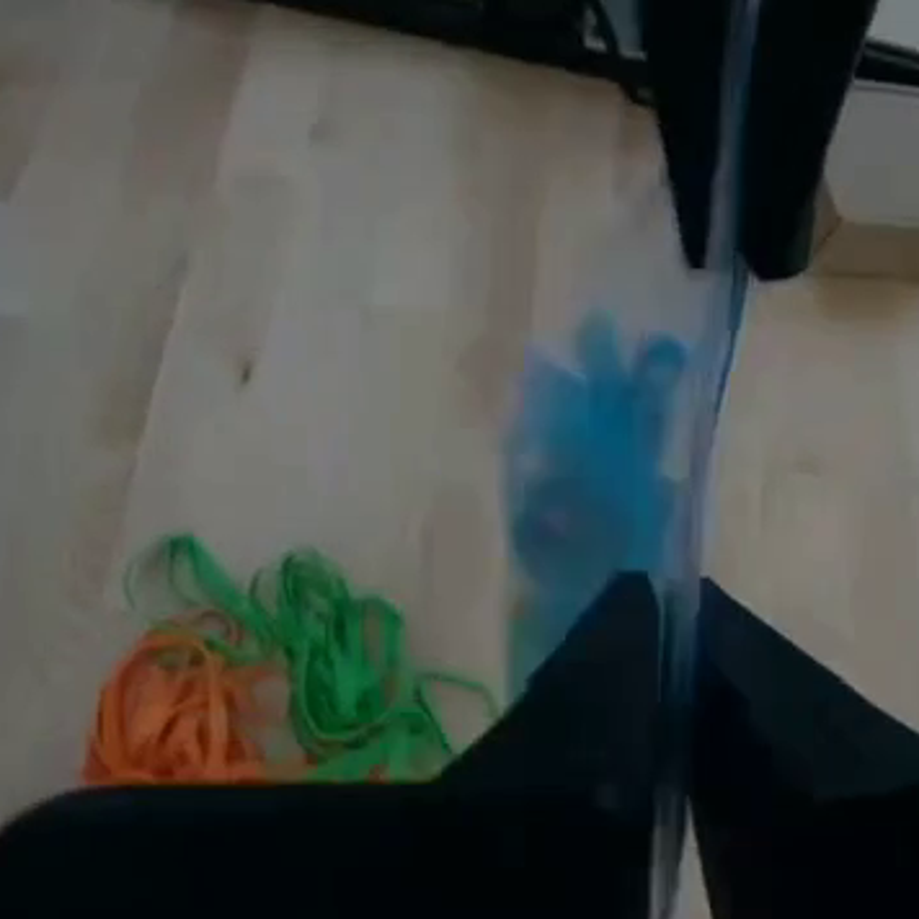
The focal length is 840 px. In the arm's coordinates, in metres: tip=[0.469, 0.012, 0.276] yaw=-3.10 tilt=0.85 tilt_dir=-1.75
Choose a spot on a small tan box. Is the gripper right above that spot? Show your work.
Small tan box: at (907, 220)
Going straight down, the gripper lands at: (443, 794)
Offset right in the picture ≈ 0.233 m
Offset up in the picture ≈ 0.305 m
Picture right, in the arm's axes = (cos(yaw), sin(yaw)) = (cos(-3.10), sin(-3.10)) = (-0.999, -0.042)
Picture up, in the arm's axes = (-sin(yaw), cos(yaw)) = (0.042, -0.999)
Move = offset right · picture right + offset up · picture up = 0.233 · (-0.999, -0.042) + 0.305 · (0.042, -0.999) = (-0.220, -0.314) m
Goal = tip + move = (0.469, 0.012) + (-0.220, -0.314) = (0.249, -0.302) m
Distance to move = √((-0.220)² + (-0.314)²) = 0.383 m
Lined up (within 0.02 m)? 0.383 ≥ 0.02, so no
